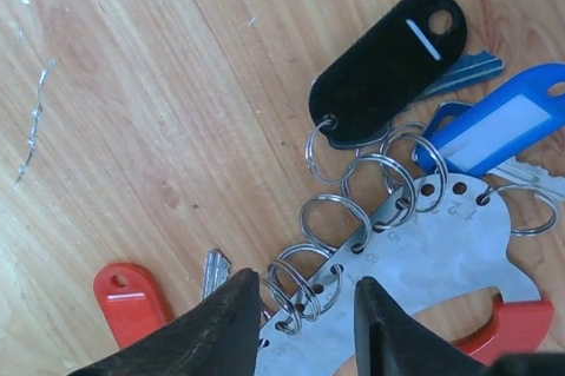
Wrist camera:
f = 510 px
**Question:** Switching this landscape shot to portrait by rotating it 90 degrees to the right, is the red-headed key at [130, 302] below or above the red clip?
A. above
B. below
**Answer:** A

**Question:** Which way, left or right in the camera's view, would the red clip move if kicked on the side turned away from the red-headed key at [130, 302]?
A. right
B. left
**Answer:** B

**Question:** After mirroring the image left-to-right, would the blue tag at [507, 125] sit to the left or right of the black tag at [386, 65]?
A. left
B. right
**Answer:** A

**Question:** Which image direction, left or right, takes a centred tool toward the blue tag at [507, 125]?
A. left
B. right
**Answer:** B

